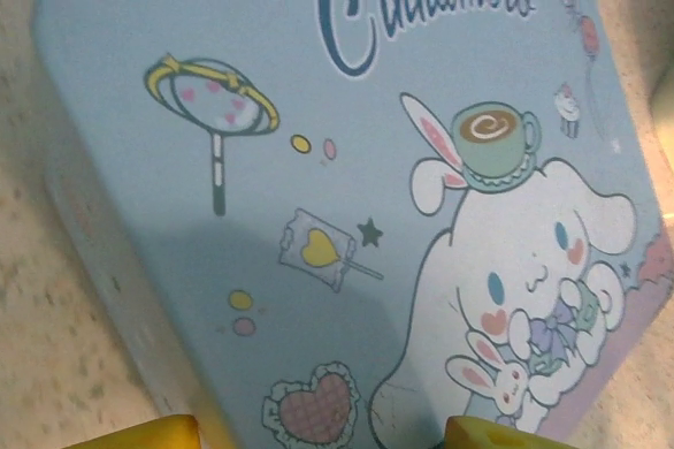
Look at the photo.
(1) What's the hand-relative offset to the pastel tin box @ (362, 221)? [mm]
Solution: right 8, up 43, forward 15
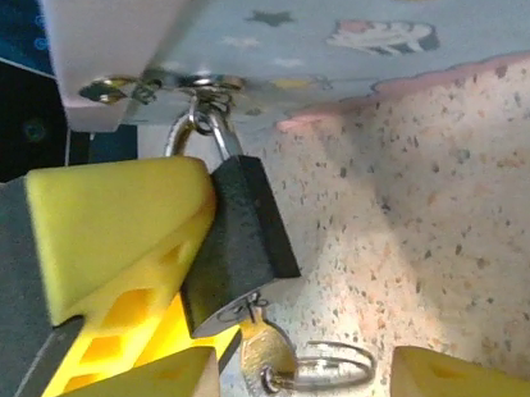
(2) What's the hand-relative offset to the padlock @ (243, 254)? [mm]
Solution: left 12, up 18, forward 13
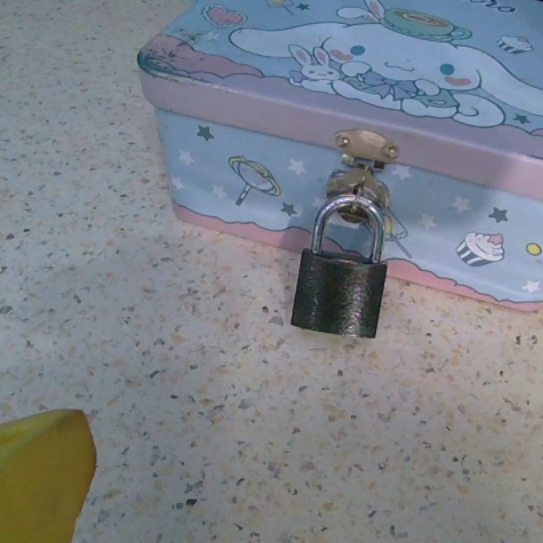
(3) What's the hand-relative offset to the pastel tin box @ (494, 90)? [mm]
Solution: right 53, up 38, forward 126
